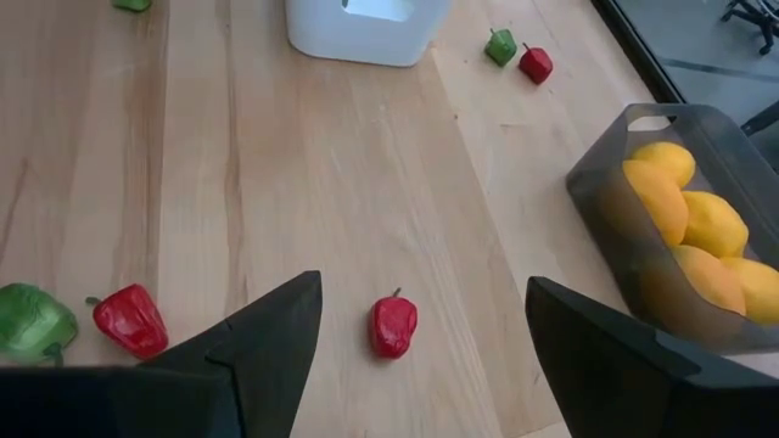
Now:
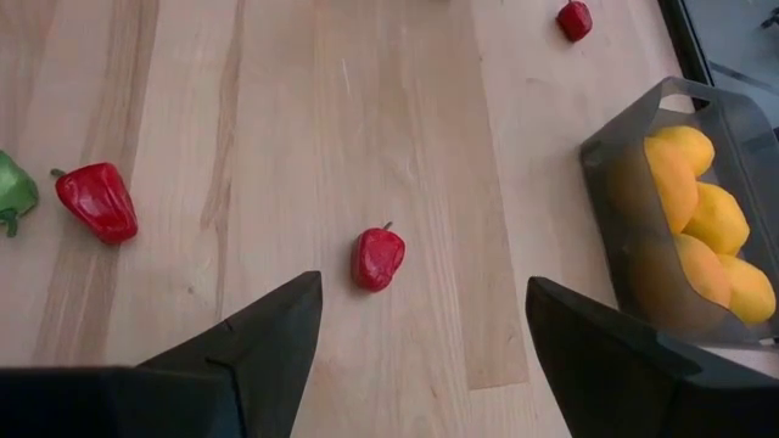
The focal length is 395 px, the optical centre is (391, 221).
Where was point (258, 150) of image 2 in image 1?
[267, 244]
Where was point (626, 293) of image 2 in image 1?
[642, 311]
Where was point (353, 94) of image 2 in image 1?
[345, 174]
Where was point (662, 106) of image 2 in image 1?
[633, 129]
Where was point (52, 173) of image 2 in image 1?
[88, 301]
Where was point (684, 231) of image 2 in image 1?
[683, 242]
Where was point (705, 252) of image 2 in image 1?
[707, 259]
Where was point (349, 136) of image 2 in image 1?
[348, 214]
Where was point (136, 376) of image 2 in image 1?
on the gripper
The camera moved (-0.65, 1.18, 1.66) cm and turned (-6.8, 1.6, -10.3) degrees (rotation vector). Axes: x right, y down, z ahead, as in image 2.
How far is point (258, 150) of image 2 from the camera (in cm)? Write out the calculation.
Same point in image 1: (267, 244)
Lens distortion: small
With the camera's turn undone = (267, 244) rotated by (6.8, -1.6, 10.3) degrees = (256, 173)
Parallax in y = 173 − 150 = 23 px
Pixels from centre = 173 − 221 = -48 px
Depth = (focal length × move down − pixels from centre × move ahead) ÷ parallax = (395 × 1.18 − (-48) × 1.66) ÷ 23 = (466.1 − (-79.68)) ÷ 23 = 545.78 ÷ 23 = 23.7 cm
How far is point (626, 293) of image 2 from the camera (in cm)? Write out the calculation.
Same point in image 1: (642, 311)
Lens distortion: small
With the camera's turn undone = (642, 311) rotated by (6.8, -1.6, 10.3) degrees = (606, 302)
Parallax in x = 606 − 626 = -20 px
Pixels from centre = 606 − 391 = 215 px
Depth = (focal length × move right − pixels from centre × move ahead) ÷ parallax = (395 × (-0.65) − 215 × 1.66) ÷ (-20) = (-256.75 − 356.9) ÷ (-20) = -613.65 ÷ (-20) = 30.7 cm
